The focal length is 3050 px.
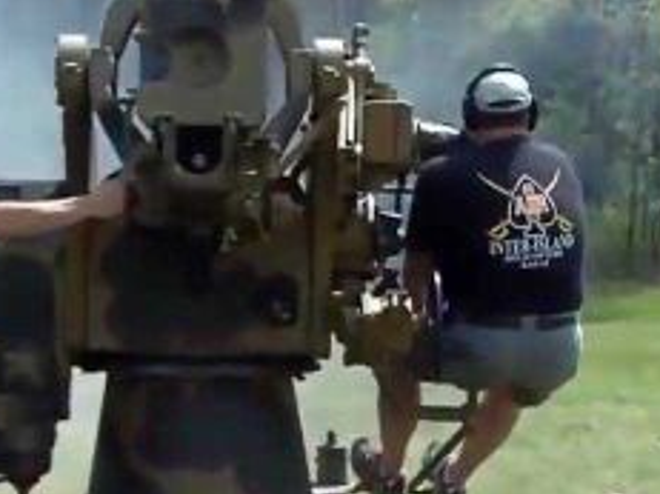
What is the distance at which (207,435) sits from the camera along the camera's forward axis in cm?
694

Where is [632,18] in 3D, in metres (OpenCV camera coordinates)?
(1.14, -0.86, 11.46)

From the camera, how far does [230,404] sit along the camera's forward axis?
6969mm

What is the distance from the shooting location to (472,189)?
7.27 meters

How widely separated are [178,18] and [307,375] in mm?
1074

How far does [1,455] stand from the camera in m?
6.97

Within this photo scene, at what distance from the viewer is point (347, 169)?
266 inches

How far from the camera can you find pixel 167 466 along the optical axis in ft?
22.7

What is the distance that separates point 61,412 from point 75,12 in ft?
43.5

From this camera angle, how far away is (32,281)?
6.91 metres

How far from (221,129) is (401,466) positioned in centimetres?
175

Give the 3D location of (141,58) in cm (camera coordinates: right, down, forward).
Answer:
(-41, -41, 658)

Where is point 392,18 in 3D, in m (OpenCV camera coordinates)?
(0.25, -0.89, 11.93)

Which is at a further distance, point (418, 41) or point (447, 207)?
point (418, 41)

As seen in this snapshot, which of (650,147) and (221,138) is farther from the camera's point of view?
(650,147)

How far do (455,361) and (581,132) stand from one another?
578 cm

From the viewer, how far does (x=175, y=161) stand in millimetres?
6353

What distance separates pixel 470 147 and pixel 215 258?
86cm

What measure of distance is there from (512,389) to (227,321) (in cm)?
90

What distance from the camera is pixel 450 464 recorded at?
7593mm

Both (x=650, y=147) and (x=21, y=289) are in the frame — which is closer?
(x=21, y=289)
